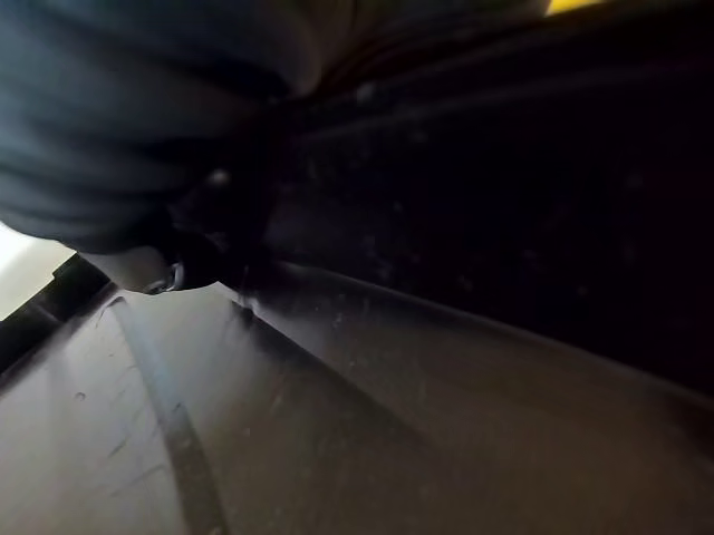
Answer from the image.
- Which is the more distant of the point at (175, 224) and the point at (541, 360)?
- The point at (175, 224)
- What distance is the point at (241, 489) from the camera at?
- 8.1 centimetres
- What is the distance between the camera and the point at (89, 144)?
- 6.4 centimetres
- Quick one: depth of the point at (478, 401)?
- 6.9 centimetres
- How far from the point at (541, 360) is the point at (478, 401)?
- 1.4 centimetres
